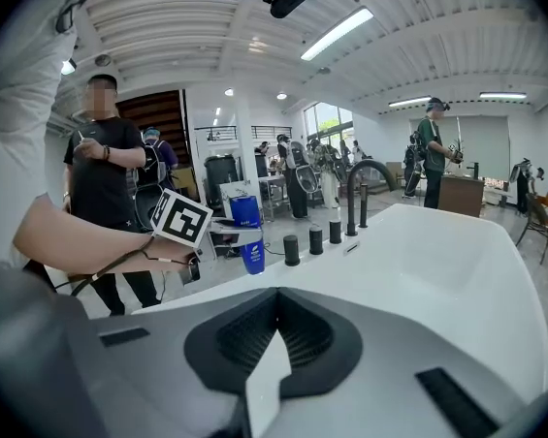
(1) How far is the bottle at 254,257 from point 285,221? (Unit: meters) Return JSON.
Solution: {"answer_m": 2.37}
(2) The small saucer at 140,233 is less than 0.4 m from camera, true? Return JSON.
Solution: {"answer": null}
